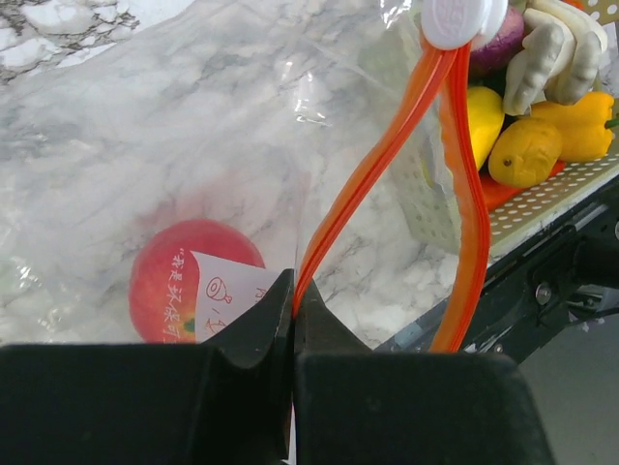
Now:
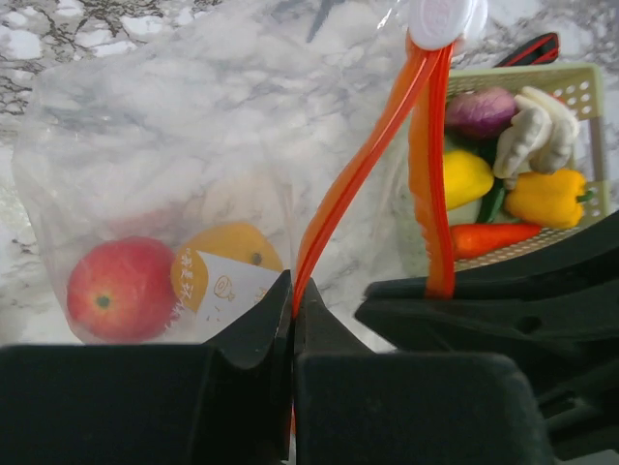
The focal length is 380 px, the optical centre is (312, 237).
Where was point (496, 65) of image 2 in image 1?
out of view
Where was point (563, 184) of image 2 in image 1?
[589, 112]
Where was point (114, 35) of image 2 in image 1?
[19, 33]
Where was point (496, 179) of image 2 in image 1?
[507, 117]
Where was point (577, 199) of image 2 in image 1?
[607, 125]
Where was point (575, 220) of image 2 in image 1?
[605, 148]
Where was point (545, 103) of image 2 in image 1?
[563, 14]
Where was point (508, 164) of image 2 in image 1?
[521, 98]
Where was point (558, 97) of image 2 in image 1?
[576, 2]
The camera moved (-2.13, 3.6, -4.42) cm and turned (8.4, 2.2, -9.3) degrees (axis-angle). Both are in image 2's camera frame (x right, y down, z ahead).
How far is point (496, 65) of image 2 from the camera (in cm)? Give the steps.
Match in image 1: out of view, so can't triangulate
Depth by eye: about 49.2 cm
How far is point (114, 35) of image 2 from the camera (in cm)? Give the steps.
Match in image 1: (19, 33)
Lens distortion: small
Without the rotation = (19, 33) rotated by (-8.4, -2.2, 9.3) degrees = (49, 53)
Parallax in x = 49 - 114 = -65 px
Pixels from centre = 49 - 312 = -263 px
Depth = (focal length * move right - pixels from centre * move ahead) / parallax = (380 * (-2.13) - (-263) * (-4.42)) / (-65) = (-809.4 - 1162.46) / (-65) = -1971.86 / (-65) = 30.3 cm
